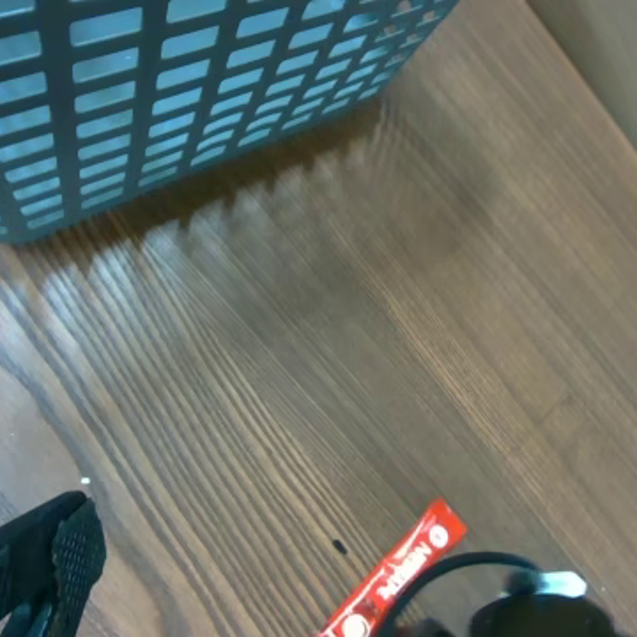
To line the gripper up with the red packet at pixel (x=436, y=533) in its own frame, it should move 3.5 cm right and 25.1 cm down.
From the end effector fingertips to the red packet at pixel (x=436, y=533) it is 34.7 cm.
